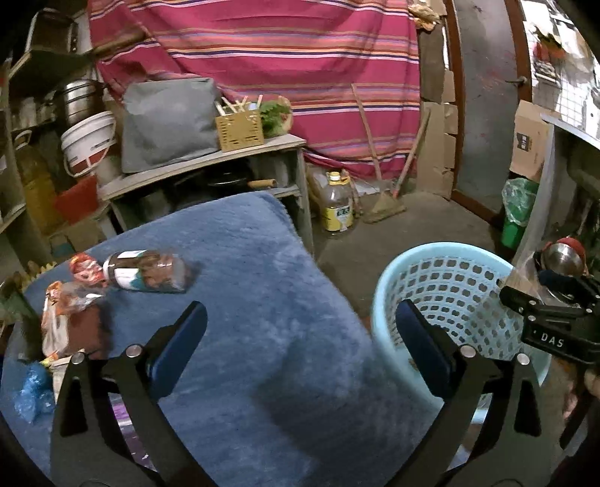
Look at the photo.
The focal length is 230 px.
**Depth to the broom at (383, 202), please.**
133.7 cm

**Any blue-covered table in view?**
yes

**Between the yellow oil jug at (338, 210) and pixel (335, 169), which is at greater depth?**
pixel (335, 169)

